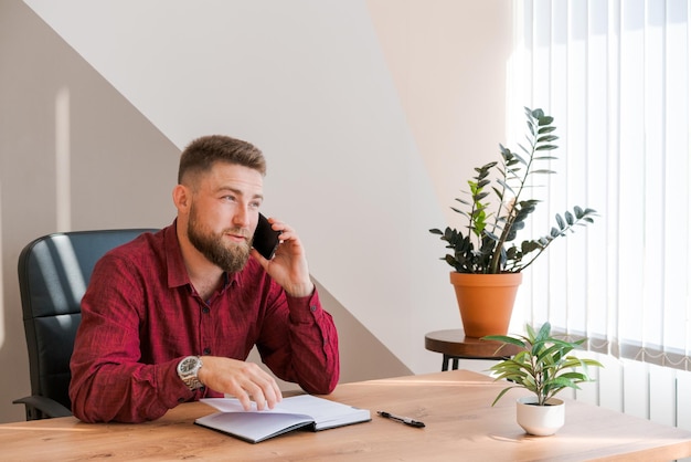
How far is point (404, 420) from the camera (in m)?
1.82
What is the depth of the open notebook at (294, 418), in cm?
178.9
